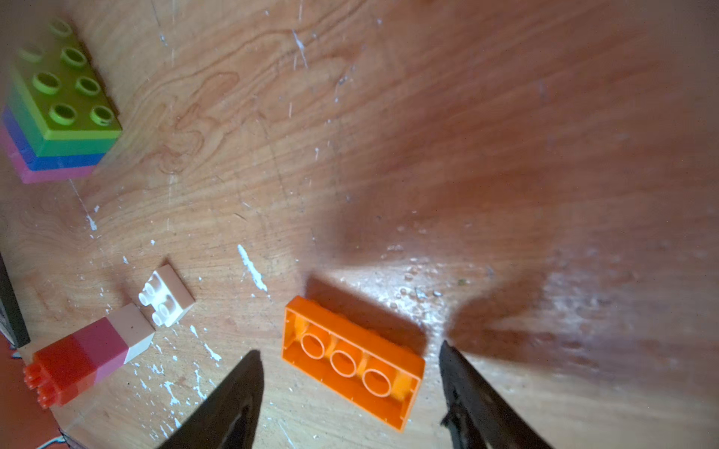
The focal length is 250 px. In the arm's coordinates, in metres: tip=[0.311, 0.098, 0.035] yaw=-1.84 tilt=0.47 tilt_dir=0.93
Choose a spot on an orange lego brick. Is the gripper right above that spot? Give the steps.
Orange lego brick: pixel (352, 361)
Where the gripper would land: (366, 339)
Offset right in the image ≈ -0.005 m
Offset up in the image ≈ -0.012 m
Image right, in the arm's axes = (cos(yaw), sin(yaw)) = (cos(-1.84), sin(-1.84)) = (-0.266, -0.964)
Image up, in the arm's axes = (-sin(yaw), cos(yaw)) = (0.964, -0.266)
Move = offset right × image right + offset up × image up = -0.005 × (-0.266, -0.964) + (-0.012) × (0.964, -0.266) = (-0.010, 0.008) m
Goal = tip + move = (0.311, 0.098) + (-0.010, 0.008) = (0.301, 0.106) m
Distance to move = √((-0.010)² + 0.008²) = 0.013 m
Lined up (within 0.02 m)? 0.013 < 0.02, so yes
